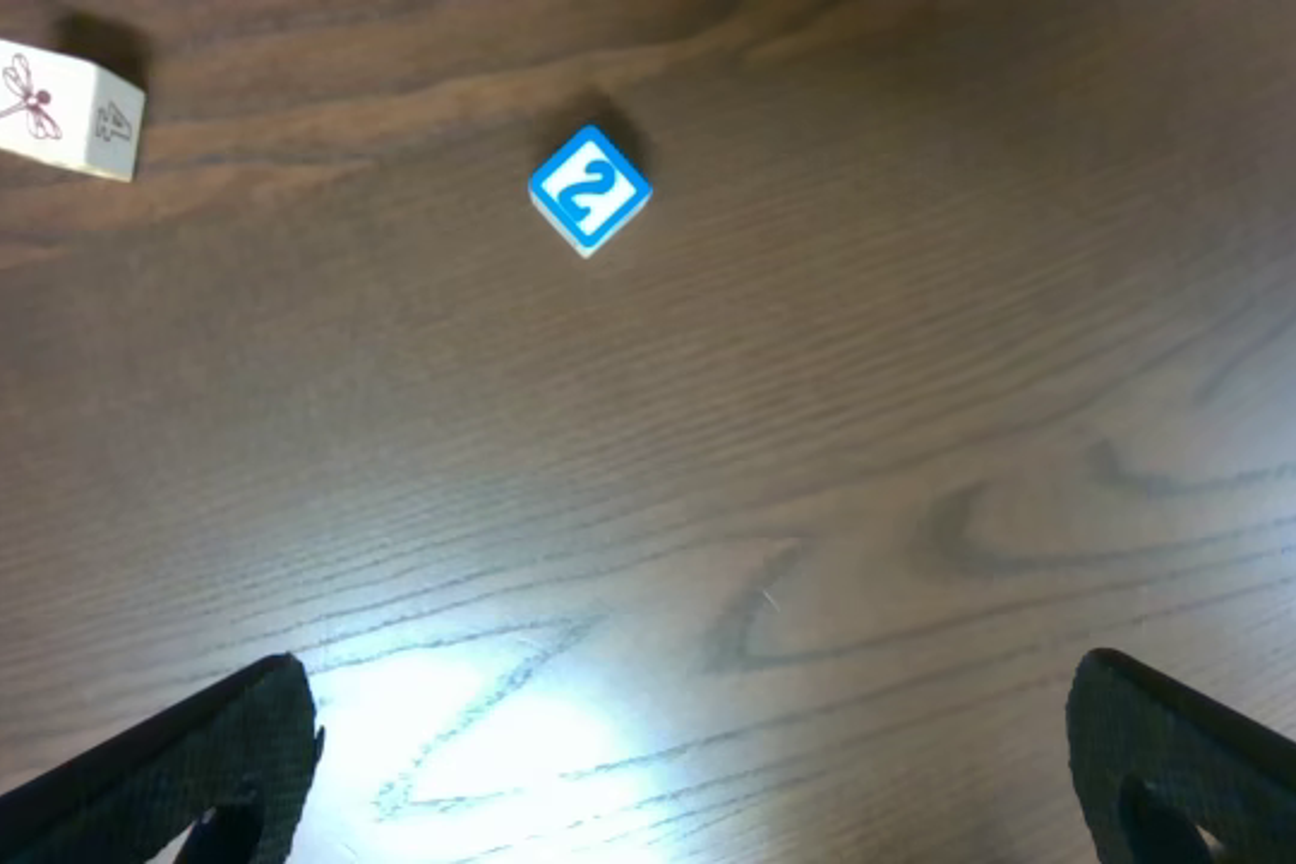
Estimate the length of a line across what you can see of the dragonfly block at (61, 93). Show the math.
Actual size ≈ 3.3 cm
Endpoints: (45, 162), (71, 55)
Size in pixels = √((71 − 45)² + (162 − 55)²) = 110 px
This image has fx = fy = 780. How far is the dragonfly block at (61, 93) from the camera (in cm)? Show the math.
Distance from the camera = focal length × actual size / size in pixels = 780 × 3.3 / 110 = 23.4 cm
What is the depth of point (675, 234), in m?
0.287
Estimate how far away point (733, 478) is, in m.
0.300
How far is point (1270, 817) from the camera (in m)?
0.061
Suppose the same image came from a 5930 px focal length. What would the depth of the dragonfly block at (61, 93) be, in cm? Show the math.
Distance from the camera = focal length × actual size / size in pixels = 5930 × 3.3 / 110 = 177.9 cm
